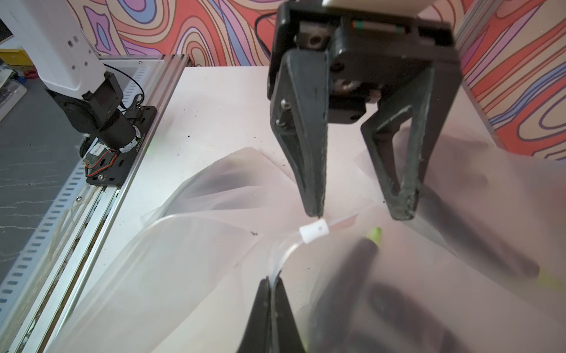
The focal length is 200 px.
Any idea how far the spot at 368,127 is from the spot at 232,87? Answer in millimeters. 438 mm
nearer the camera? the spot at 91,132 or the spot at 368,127 the spot at 368,127
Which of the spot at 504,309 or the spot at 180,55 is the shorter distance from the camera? the spot at 504,309
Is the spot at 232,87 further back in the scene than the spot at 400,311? yes
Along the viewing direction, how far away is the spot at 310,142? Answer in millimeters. 104 mm
